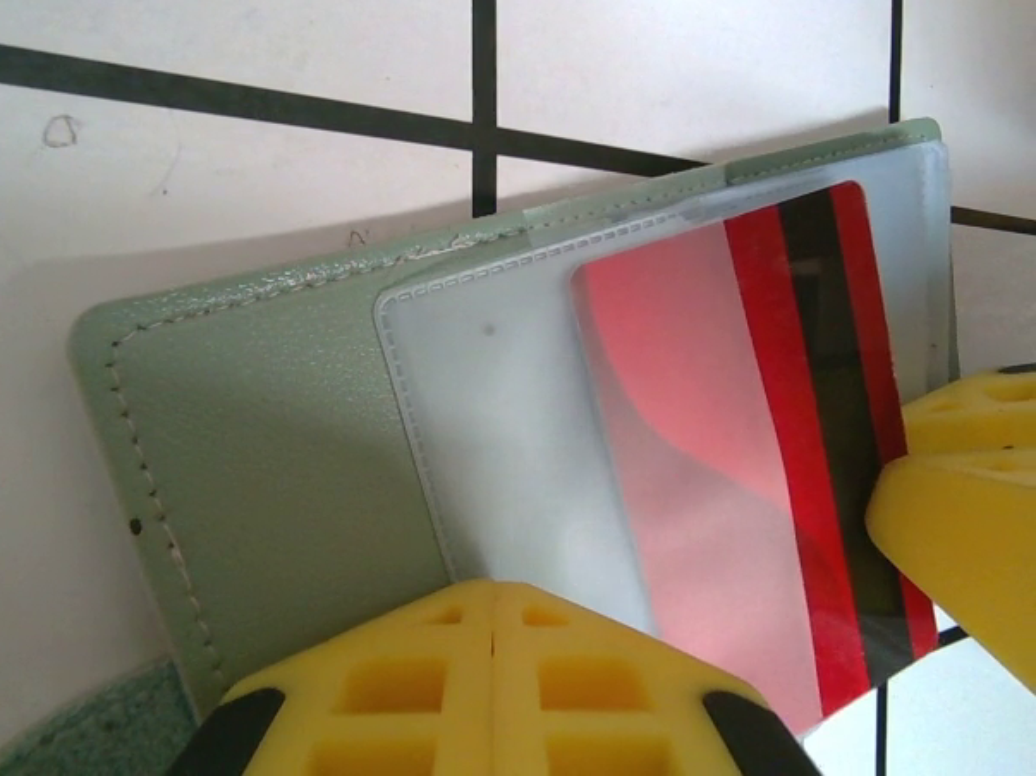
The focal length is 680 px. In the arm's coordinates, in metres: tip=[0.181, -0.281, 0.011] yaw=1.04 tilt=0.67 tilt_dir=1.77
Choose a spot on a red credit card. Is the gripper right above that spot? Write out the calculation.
Red credit card: pixel (710, 418)
Spot straight below the gripper: (476, 604)
Gap right in the picture ≈ 0.033 m
Gap up in the picture ≈ 0.026 m
Picture right, in the arm's axes = (cos(yaw), sin(yaw)) = (cos(1.04), sin(1.04)) = (0.506, 0.862)
Picture up, in the arm's axes = (-sin(yaw), cos(yaw)) = (-0.862, 0.506)
Move = gap right × picture right + gap up × picture up = 0.033 × (0.506, 0.862) + 0.026 × (-0.862, 0.506) = (-0.006, 0.042) m
Goal = tip + move = (0.181, -0.281) + (-0.006, 0.042) = (0.175, -0.239) m
Length of the move = √((-0.006)² + 0.042²) = 0.042 m
Lined up (within 0.02 m)? 0.042 ≥ 0.02, so no
